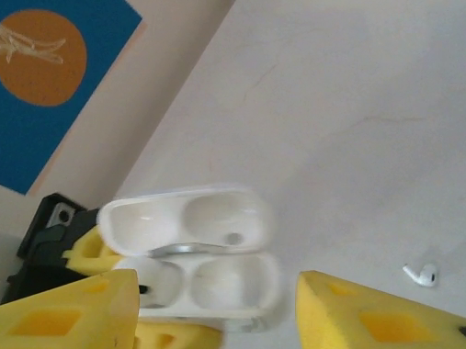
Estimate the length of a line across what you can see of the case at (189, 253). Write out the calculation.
Actual size: about 4.1 cm
Endpoints: (181, 189), (199, 322)
Apparent size = sqrt((199 - 181)^2 + (322 - 189)^2) = 134 px
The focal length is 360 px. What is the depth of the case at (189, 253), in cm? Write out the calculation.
Distance from the camera = focal length * actual size / apparent size = 360 * 4.1 / 134 = 11.0 cm
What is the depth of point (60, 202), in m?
0.181
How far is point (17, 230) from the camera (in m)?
0.660
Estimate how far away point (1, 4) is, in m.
0.558
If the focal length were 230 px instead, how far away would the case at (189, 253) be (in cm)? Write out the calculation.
Distance from the camera = focal length * actual size / apparent size = 230 * 4.1 / 134 = 7.0 cm
